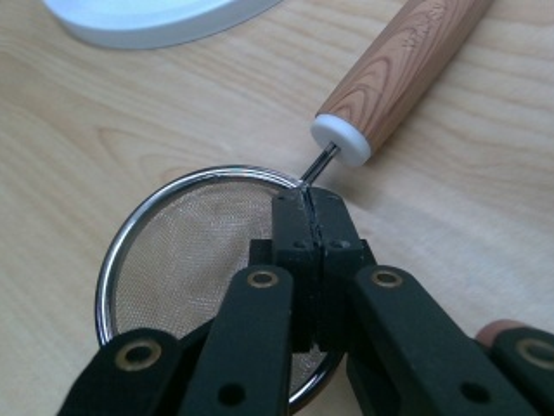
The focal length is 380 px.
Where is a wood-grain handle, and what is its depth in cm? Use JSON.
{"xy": [399, 59], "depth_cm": 11.9}
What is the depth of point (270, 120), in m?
0.15
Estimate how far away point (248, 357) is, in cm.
5.3
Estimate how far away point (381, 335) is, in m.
0.06
